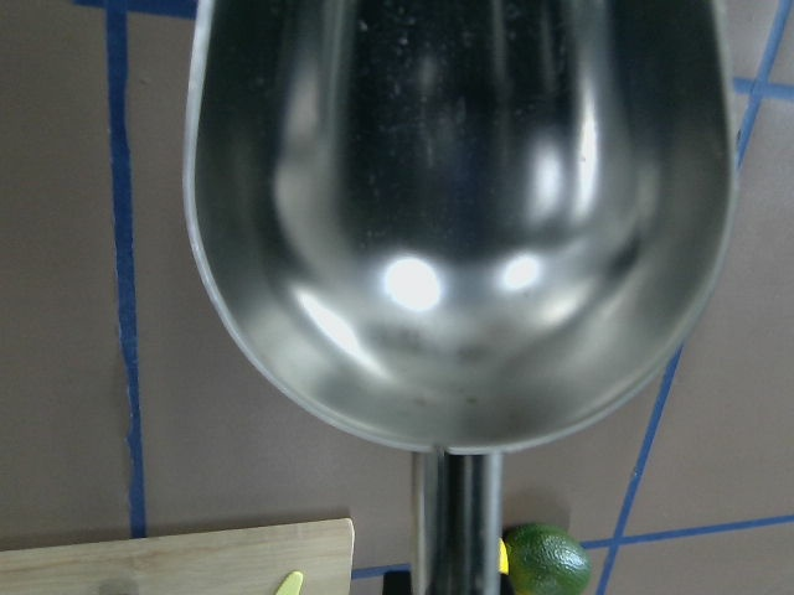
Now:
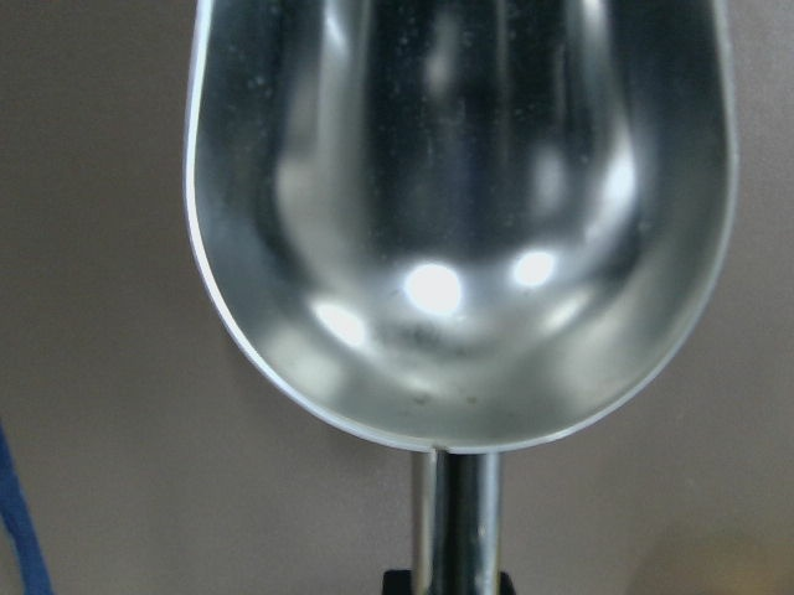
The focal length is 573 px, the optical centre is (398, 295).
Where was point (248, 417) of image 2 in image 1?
[248, 414]
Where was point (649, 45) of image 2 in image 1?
moved
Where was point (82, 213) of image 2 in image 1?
[195, 328]
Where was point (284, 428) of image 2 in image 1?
[263, 420]
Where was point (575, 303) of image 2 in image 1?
moved
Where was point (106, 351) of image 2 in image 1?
[192, 382]
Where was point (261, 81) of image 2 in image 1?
moved
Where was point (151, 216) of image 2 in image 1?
[223, 330]
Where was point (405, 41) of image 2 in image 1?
moved
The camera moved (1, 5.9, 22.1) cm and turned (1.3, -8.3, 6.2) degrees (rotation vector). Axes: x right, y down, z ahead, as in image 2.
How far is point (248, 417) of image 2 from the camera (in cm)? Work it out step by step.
Same point in image 1: (248, 414)
Lens distortion: small
Corrected for the turn = (248, 414) rotated by (-1.3, 8.3, -6.2) degrees = (347, 435)
Shift in x = 347 - 248 = 99 px
Pixels from centre = 347 - 398 = -51 px
Depth = (focal length * move right - pixels from centre * move ahead) / shift = (573 * 1 - (-51) * 22.1) / 99 = (573 - (-1127.1)) / 99 = 1700.1 / 99 = 17.2 cm
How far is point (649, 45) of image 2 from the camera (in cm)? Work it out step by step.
Same point in image 1: it moved, so can't triangulate
Estimated depth ≈ 13.4 cm
